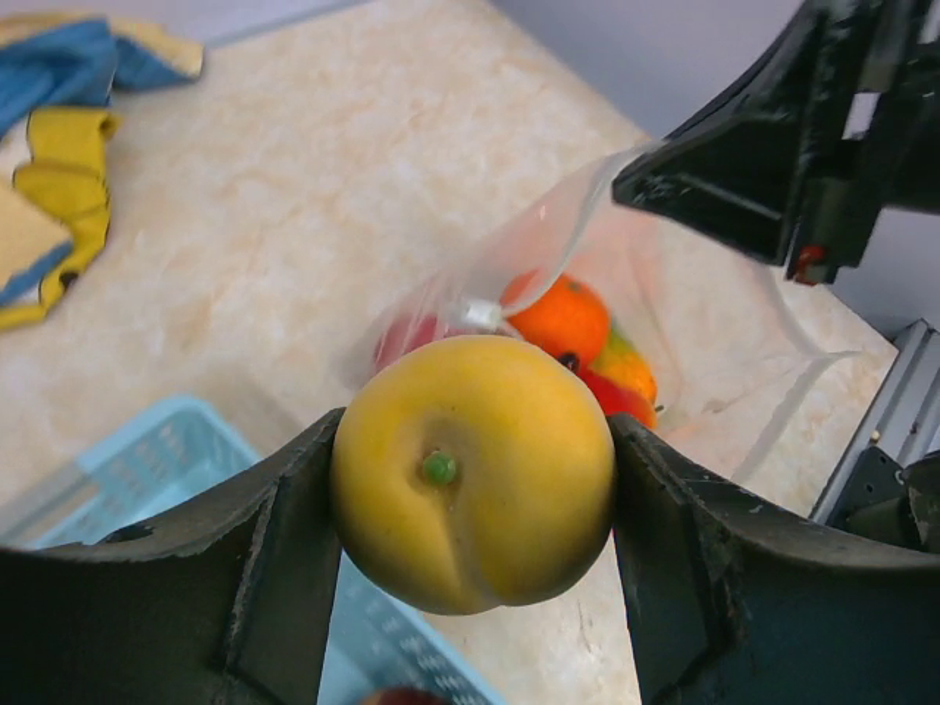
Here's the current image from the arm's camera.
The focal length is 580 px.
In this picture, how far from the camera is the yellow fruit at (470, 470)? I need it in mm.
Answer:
About 106 millimetres
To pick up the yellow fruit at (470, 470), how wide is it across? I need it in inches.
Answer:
About 2.2 inches
